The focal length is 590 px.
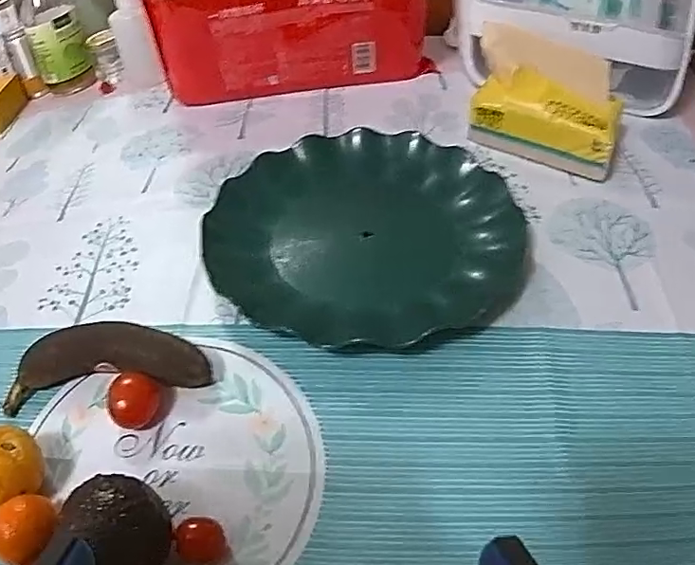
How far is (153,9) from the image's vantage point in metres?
0.524

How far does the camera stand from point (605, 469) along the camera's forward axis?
306mm

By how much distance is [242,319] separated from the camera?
397 millimetres

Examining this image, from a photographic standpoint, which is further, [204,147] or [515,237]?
[204,147]

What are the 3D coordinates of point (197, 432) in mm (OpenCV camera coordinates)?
(-91, 91, 336)

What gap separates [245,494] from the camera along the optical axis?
0.306m

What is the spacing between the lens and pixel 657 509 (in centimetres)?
28.6

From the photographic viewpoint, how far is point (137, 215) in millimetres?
491

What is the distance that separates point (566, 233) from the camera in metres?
0.447

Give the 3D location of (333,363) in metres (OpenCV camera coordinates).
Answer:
(-0.009, 0.052, 0.368)

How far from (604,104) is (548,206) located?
128 millimetres

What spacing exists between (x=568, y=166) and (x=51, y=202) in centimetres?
49.3

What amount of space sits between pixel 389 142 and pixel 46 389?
13.58 inches

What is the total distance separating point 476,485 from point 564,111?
34.3cm

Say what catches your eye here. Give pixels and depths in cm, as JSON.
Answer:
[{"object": "teal striped placemat", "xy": [567, 455], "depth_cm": 31.5}, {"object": "scalloped dark green plate", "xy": [367, 246], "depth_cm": 43.2}]

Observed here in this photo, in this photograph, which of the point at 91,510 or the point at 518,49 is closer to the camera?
the point at 91,510

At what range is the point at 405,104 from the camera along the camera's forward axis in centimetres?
59.7

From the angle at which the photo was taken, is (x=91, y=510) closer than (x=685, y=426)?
Yes
